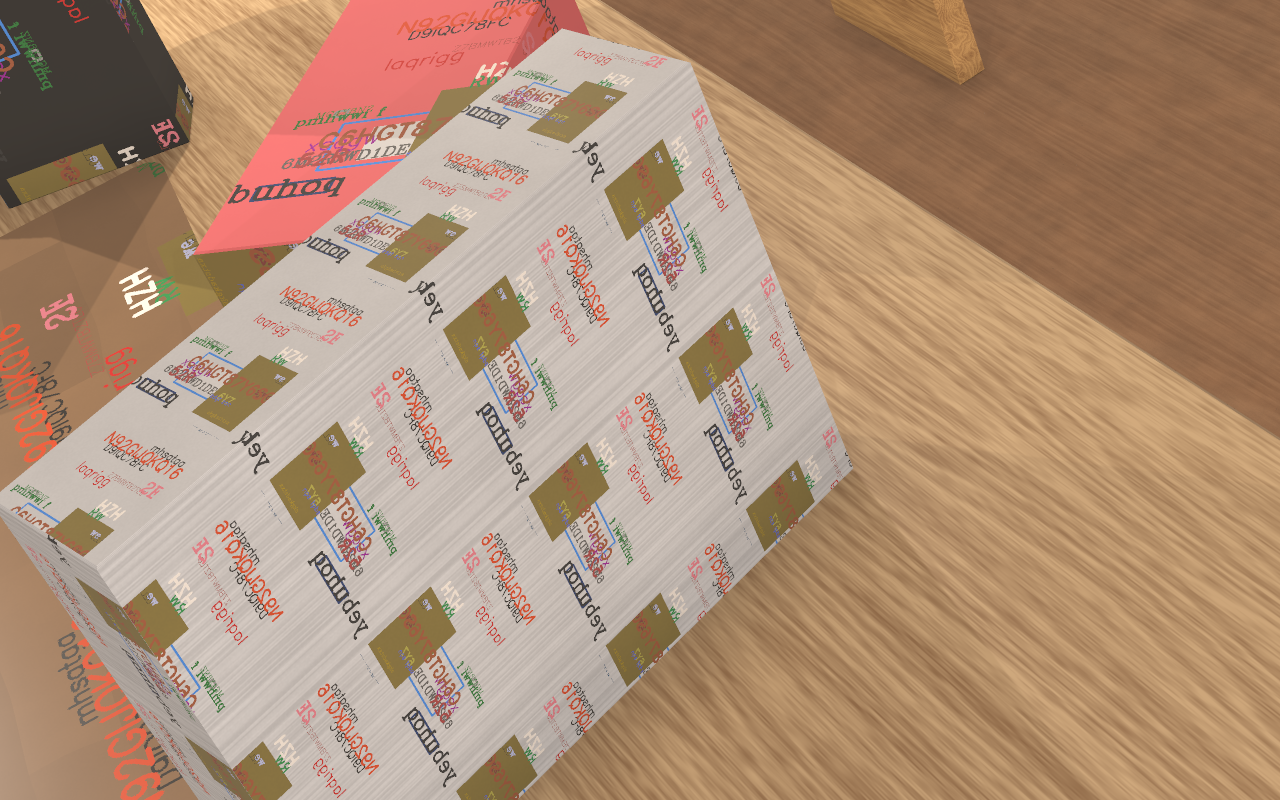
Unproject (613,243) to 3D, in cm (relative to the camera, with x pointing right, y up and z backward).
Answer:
(-0.8, 4.5, -71.6)

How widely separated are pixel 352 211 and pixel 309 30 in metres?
0.492

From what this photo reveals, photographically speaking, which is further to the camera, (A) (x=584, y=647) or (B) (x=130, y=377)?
(B) (x=130, y=377)

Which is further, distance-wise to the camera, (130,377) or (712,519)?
(130,377)

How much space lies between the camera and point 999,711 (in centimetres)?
71.4

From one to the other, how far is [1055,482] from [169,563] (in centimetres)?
28.5

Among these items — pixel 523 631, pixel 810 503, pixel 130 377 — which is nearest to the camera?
pixel 523 631

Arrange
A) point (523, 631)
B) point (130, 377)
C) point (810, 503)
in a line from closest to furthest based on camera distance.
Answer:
point (523, 631)
point (810, 503)
point (130, 377)

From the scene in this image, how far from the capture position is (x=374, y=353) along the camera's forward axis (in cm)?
67.0

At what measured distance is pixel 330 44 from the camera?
1028mm

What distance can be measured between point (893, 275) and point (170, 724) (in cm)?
32.0

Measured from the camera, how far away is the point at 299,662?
2.238 feet

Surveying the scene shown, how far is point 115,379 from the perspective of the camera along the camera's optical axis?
1.013 metres

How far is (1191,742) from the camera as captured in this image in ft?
2.235

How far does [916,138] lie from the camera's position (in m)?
2.510

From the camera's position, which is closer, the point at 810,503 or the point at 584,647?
the point at 584,647

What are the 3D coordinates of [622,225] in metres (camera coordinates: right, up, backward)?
(-0.005, 0.050, -0.717)

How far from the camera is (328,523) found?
0.676 meters

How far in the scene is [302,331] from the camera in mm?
679

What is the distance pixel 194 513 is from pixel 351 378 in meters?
0.056

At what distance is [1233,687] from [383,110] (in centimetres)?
43.1

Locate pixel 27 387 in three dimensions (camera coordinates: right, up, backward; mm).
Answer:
(-254, 5, -1032)

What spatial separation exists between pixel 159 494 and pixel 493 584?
4.58 inches
